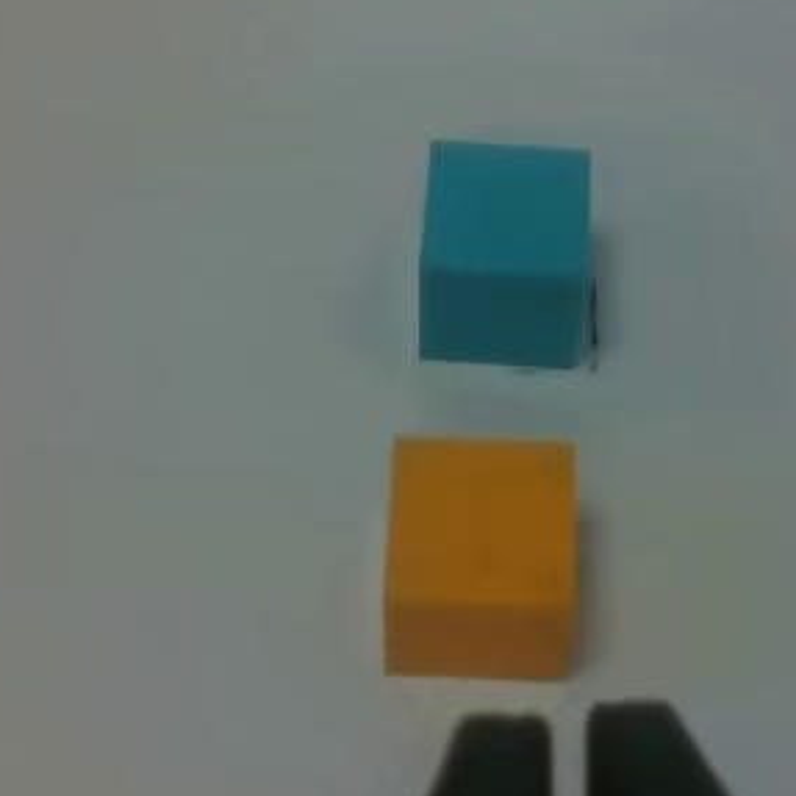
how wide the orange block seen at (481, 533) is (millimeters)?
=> Around 40 mm, I'd say.
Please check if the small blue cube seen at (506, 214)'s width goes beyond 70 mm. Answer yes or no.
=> no
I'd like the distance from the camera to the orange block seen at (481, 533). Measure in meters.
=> The orange block seen at (481, 533) sits about 0.36 m away.
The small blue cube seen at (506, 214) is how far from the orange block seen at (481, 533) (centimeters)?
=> Just about 9 cm.
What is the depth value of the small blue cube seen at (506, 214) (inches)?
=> About 16 in.
